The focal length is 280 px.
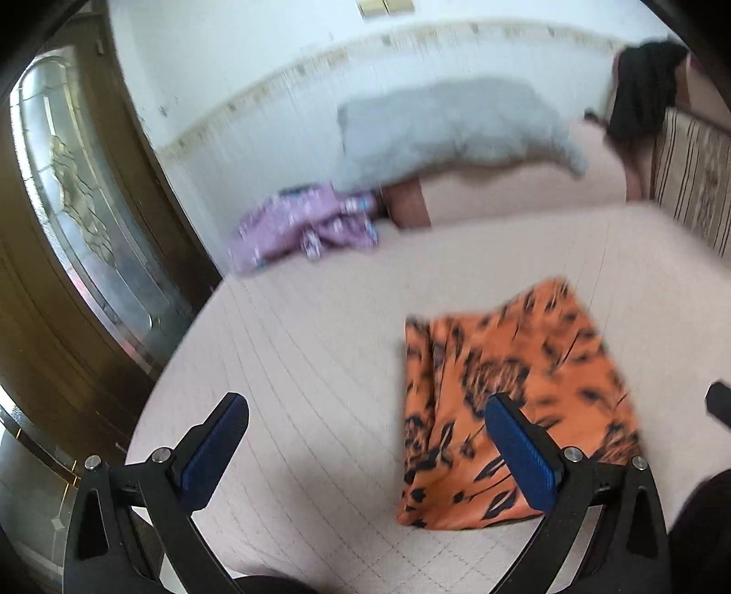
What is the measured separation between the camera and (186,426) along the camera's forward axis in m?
0.381

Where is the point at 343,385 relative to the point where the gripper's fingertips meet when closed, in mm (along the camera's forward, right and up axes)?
(236, -28, -62)

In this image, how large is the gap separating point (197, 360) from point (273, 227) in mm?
419

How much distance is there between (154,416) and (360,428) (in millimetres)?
445

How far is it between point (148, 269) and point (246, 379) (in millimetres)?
759

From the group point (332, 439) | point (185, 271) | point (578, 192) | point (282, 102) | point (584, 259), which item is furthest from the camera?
point (185, 271)

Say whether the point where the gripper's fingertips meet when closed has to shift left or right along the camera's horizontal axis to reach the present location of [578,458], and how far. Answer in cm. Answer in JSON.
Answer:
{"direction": "right", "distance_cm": 6.4}

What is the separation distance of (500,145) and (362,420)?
61.6cm

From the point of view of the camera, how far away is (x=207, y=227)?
3.544 ft

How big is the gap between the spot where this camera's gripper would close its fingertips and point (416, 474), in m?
0.111

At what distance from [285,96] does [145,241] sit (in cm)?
73.3

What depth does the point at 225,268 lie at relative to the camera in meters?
1.186

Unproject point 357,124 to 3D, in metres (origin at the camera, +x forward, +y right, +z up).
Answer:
(0.623, -0.017, 0.501)

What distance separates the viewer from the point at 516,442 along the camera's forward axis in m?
0.078

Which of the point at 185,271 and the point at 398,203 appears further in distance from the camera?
the point at 185,271

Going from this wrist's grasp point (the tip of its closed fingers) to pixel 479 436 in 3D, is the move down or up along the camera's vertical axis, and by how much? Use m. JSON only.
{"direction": "down", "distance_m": 0.070}

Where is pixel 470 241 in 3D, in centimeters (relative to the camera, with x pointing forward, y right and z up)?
(56.1, 22.8, 15.5)

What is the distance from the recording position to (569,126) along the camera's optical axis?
462mm

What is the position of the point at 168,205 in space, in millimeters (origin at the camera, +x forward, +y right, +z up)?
(888, -808, 447)

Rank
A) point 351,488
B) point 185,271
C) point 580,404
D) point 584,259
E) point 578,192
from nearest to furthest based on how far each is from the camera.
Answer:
1. point 580,404
2. point 351,488
3. point 584,259
4. point 578,192
5. point 185,271

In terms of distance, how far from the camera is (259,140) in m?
0.853

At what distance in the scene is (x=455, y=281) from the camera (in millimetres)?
467

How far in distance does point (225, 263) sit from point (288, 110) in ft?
2.417

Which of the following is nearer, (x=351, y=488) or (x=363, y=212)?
(x=351, y=488)

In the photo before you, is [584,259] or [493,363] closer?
[493,363]

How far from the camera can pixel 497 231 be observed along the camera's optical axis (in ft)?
1.829

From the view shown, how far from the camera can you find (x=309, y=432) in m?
0.322
